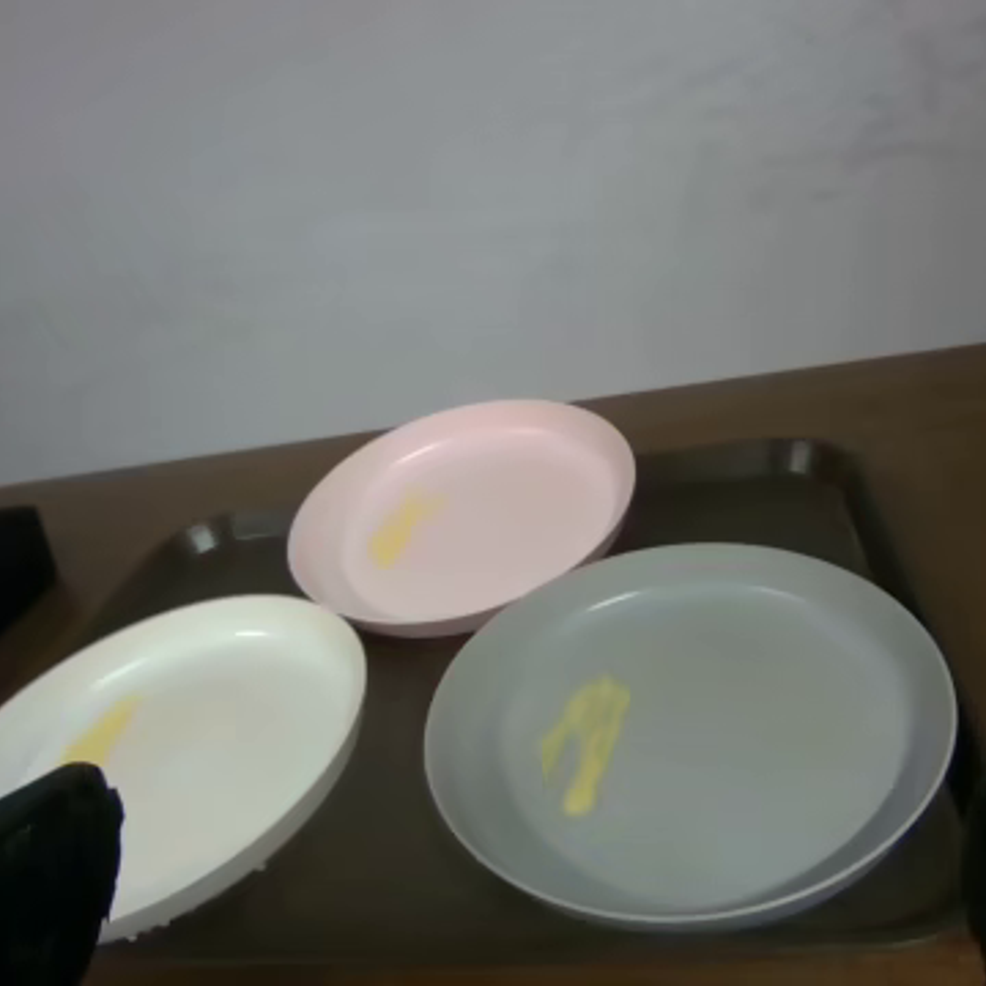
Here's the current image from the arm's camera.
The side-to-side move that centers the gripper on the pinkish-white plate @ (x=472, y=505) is 3.8 centimeters to the left.
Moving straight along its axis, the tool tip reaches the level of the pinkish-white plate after 38.4 centimeters.
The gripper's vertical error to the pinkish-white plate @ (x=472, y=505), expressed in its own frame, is 14.6 centimeters down.
